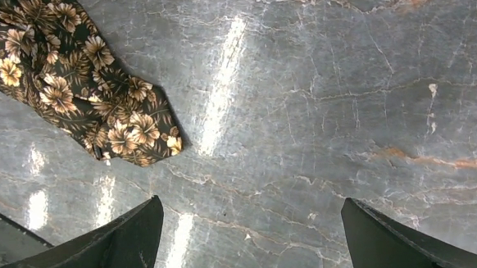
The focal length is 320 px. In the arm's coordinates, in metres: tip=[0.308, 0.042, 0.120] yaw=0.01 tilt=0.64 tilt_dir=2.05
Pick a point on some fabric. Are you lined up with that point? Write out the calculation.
Fabric: pixel (56, 65)
Going straight down, the gripper lands at: (298, 149)
Error right in the image ≈ -0.198 m
Error up in the image ≈ 0.063 m
Image right, in the arm's axes = (cos(yaw), sin(yaw)) = (cos(0.01), sin(0.01)) = (1.000, 0.010)
Image up, in the arm's axes = (-sin(yaw), cos(yaw)) = (-0.010, 1.000)
Move = error right · image right + error up · image up = -0.198 · (1.000, 0.010) + 0.063 · (-0.010, 1.000) = (-0.199, 0.061) m
Goal = tip + move = (0.308, 0.042) + (-0.199, 0.061) = (0.109, 0.103) m
Length of the move = √((-0.199)² + 0.061²) = 0.208 m
Lined up (within 0.02 m)? 0.208 ≥ 0.02, so no
